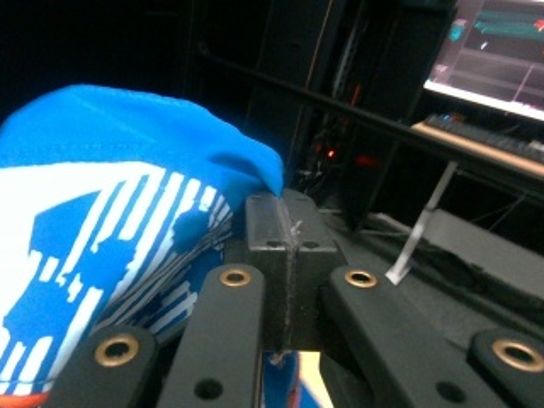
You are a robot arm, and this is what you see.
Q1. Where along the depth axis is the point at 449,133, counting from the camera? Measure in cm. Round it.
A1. ~124 cm

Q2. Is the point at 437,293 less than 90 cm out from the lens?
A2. nope

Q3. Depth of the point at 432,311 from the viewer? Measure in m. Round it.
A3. ~1.63 m

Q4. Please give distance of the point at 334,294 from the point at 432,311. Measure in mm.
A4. ~1753 mm

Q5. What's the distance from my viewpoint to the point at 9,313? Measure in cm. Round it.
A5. ~7 cm

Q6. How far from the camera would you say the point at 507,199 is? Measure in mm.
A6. ~1609 mm

